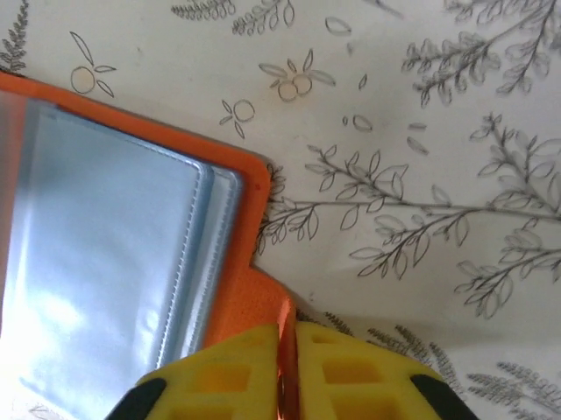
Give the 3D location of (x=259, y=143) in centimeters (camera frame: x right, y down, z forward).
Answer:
(-0.6, -1.7, 9.1)

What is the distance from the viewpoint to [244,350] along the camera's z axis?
74 mm

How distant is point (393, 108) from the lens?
0.08m

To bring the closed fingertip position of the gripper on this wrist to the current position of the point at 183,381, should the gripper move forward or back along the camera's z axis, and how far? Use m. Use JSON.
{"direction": "back", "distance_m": 0.030}

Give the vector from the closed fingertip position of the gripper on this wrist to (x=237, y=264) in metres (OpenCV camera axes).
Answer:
(-0.014, -0.020, 0.003)

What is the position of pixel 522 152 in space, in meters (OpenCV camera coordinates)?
(0.054, -0.013, 0.076)

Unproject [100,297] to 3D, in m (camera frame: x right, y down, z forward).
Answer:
(-0.058, 0.028, 0.109)

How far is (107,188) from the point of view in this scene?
3.96 inches

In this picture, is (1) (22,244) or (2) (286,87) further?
(1) (22,244)

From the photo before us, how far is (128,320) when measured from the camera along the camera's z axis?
10.7 centimetres

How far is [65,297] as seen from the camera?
0.370 ft

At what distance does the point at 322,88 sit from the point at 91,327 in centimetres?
10.4

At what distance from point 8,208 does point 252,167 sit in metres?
0.09

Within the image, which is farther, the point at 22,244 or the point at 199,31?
the point at 22,244

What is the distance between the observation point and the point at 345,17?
0.264 ft

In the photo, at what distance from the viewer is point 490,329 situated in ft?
0.27

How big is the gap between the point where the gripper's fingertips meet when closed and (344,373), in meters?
0.02

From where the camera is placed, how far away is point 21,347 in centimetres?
12.4

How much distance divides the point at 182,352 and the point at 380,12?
10.7 centimetres

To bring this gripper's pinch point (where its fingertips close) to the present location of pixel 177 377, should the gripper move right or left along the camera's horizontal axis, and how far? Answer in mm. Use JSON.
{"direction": "left", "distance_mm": 21}

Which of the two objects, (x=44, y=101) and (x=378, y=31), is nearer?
(x=378, y=31)

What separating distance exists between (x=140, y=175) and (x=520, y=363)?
0.363ft

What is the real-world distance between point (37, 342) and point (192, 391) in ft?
0.31

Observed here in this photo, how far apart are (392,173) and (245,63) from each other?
0.05 metres

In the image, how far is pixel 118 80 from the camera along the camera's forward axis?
98 mm
